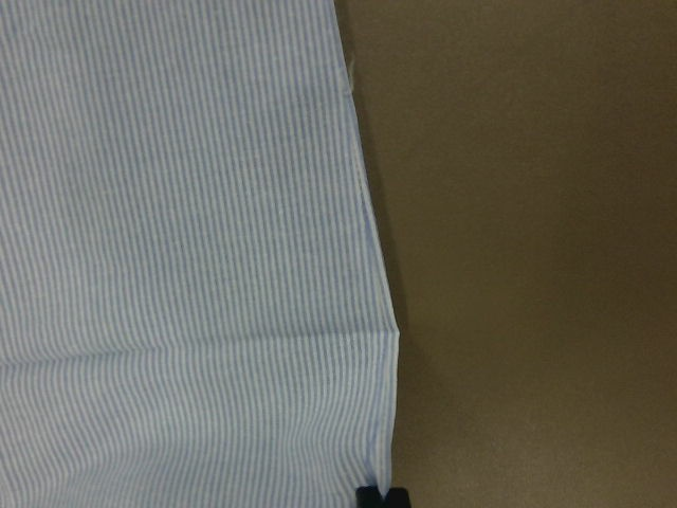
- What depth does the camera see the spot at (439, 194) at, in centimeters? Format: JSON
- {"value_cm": 16.9}
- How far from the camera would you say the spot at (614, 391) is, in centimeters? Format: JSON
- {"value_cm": 17.8}
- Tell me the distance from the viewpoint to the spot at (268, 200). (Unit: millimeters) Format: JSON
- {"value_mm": 170}
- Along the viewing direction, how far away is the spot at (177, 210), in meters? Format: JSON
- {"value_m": 0.172}
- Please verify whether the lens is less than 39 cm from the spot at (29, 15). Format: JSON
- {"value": true}
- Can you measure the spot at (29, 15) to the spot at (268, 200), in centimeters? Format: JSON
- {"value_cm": 10.1}
